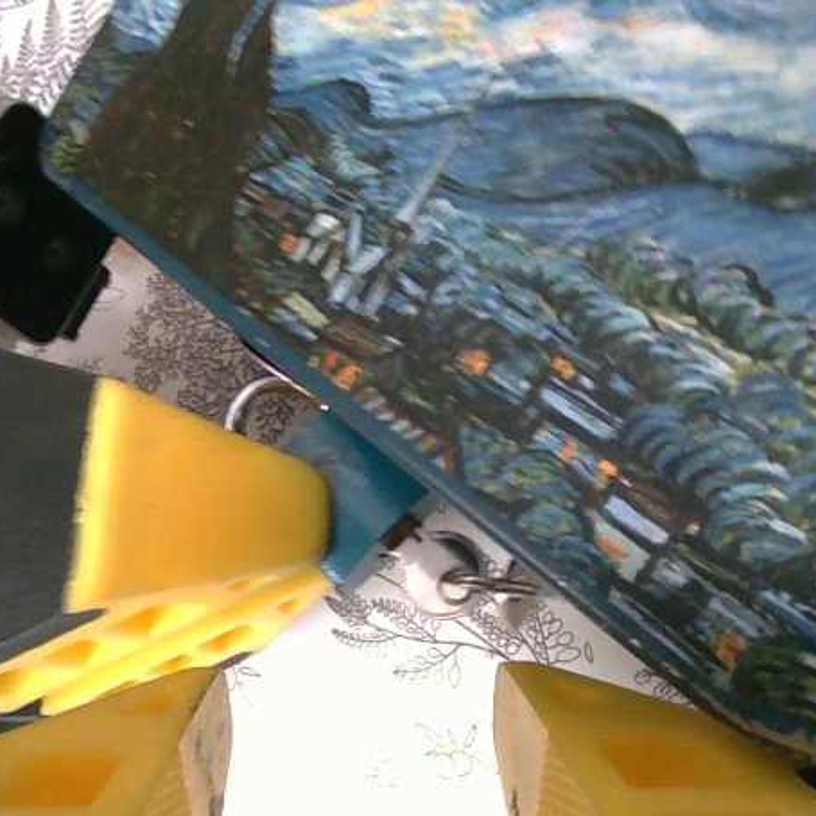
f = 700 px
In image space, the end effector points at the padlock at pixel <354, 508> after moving up.
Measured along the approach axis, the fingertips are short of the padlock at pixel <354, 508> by 28 mm.
